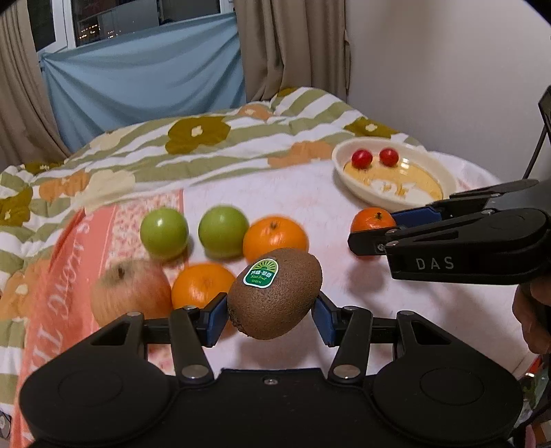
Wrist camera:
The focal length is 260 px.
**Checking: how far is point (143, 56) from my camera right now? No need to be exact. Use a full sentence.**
Looking through the camera, point (143, 56) is about 101cm away.

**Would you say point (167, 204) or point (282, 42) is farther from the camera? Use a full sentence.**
As for point (167, 204) and point (282, 42), the farther away is point (282, 42).

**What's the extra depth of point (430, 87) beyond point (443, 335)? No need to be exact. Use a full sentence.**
The depth of point (430, 87) minus the depth of point (443, 335) comes out to 74cm.

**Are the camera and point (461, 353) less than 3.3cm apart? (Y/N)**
N.

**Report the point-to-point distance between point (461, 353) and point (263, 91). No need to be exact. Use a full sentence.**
From point (461, 353) to point (263, 91) it is 142cm.

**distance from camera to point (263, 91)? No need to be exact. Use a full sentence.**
From the look of it, point (263, 91) is 121cm from the camera.

